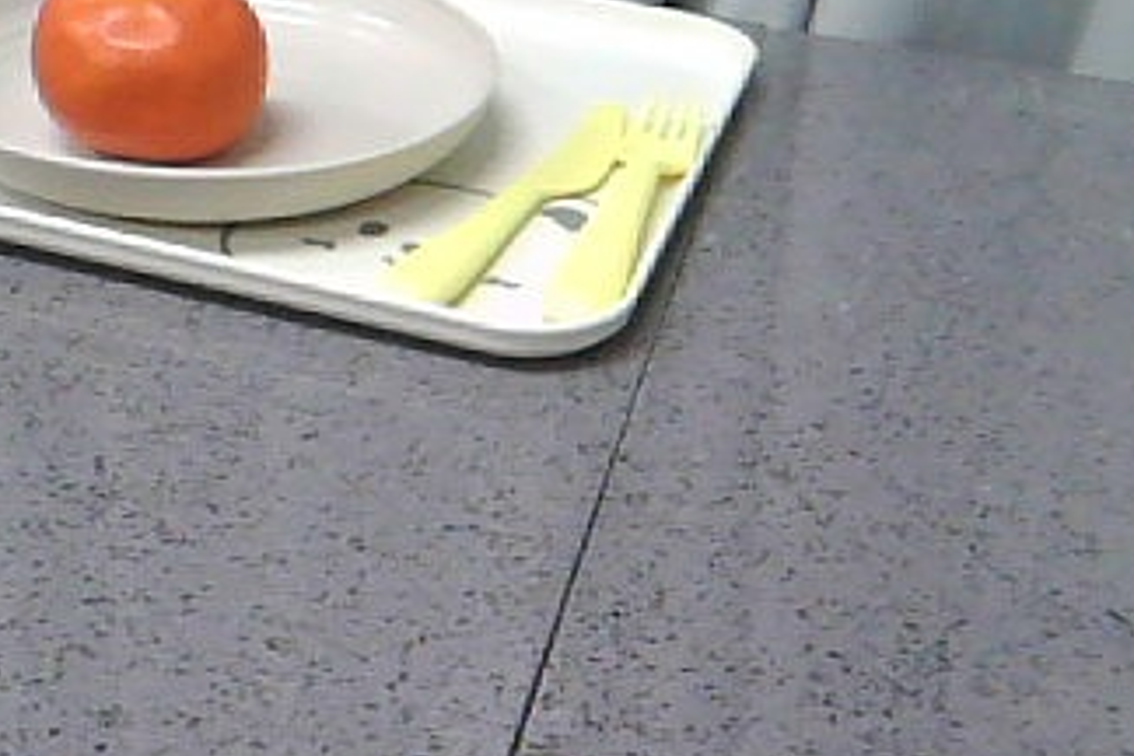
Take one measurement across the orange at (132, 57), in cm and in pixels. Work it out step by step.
Physical span ≈ 7.1 cm
Opposite edges: (33, 57), (267, 57)
Span in pixels = 267 − 33 = 234 px
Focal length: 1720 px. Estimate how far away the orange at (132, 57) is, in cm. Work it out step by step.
Distance from the camera = focal length × physical span / span in pixels = 1720 × 7.1 / 234 = 52.2 cm
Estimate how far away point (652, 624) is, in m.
0.389
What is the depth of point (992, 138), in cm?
64.3
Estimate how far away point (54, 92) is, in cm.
52.8
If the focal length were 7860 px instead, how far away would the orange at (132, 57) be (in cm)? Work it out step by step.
Distance from the camera = focal length × physical span / span in pixels = 7860 × 7.1 / 234 = 238.5 cm
